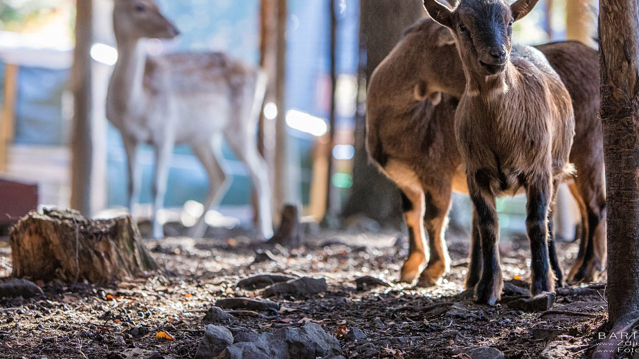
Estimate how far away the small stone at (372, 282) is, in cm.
1093.7
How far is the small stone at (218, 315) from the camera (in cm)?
885.2
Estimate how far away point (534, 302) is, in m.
8.625
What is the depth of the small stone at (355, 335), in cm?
782.0
